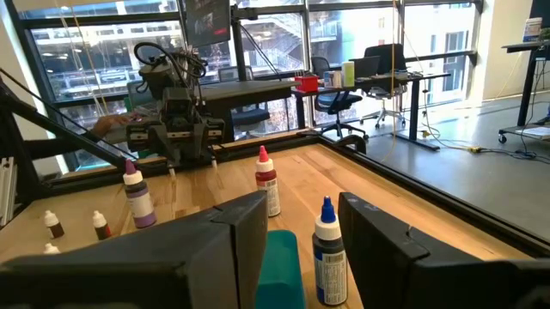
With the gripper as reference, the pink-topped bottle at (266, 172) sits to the left.
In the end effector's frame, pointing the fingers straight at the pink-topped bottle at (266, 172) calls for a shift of 3.3 centimetres to the left and 12.7 centimetres down.
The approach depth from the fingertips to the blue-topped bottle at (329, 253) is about 12.1 centimetres.
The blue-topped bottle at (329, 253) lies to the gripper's right.
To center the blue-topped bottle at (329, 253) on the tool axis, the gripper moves 3.6 centimetres to the right and 12.7 centimetres down.
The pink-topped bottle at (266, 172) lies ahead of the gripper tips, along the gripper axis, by 30.8 centimetres.
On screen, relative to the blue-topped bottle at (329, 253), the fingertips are higher.
